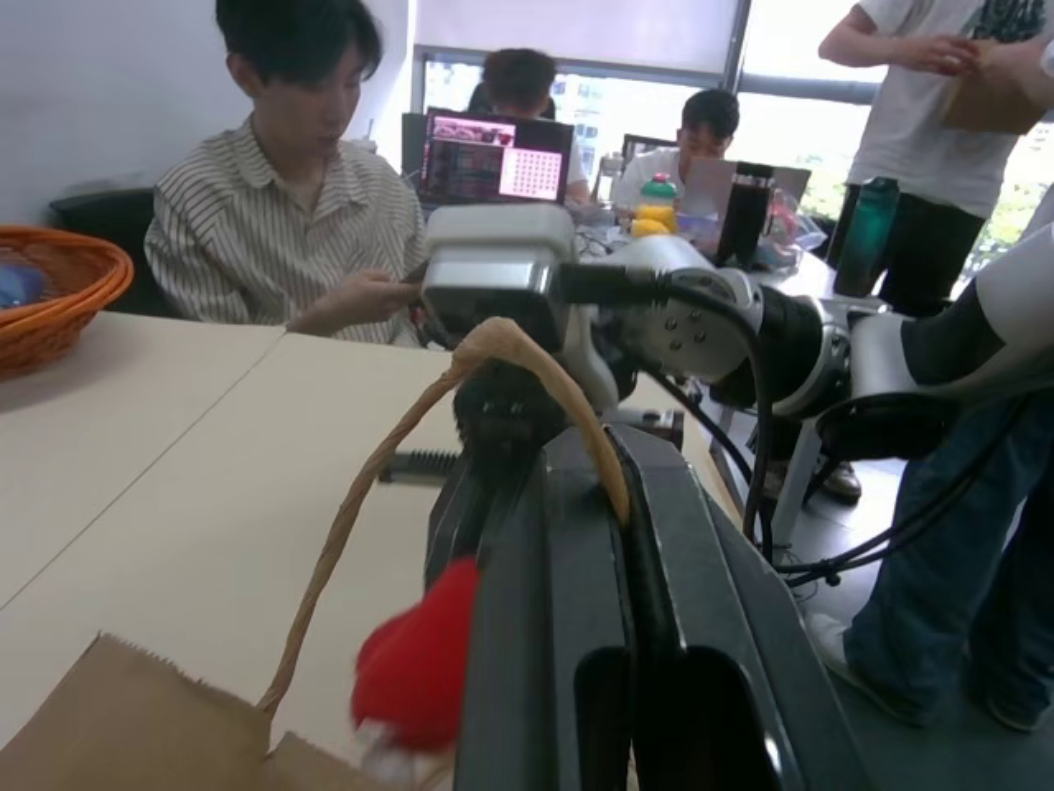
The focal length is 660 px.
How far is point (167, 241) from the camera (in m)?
0.894
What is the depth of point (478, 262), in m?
0.191
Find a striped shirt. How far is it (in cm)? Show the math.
Location: (239, 254)
Edges: (150, 266), (395, 172)
Size in pixels = √((395 − 150)² + (266 − 172)²) = 262 px
Physical size ≈ 38.1 cm
Distance = focal length × physical size ÷ size in pixels = 660 × 38.1 ÷ 262 = 96.0 cm
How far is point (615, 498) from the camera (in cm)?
7.1
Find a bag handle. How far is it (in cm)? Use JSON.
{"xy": [511, 338], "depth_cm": 8.9}
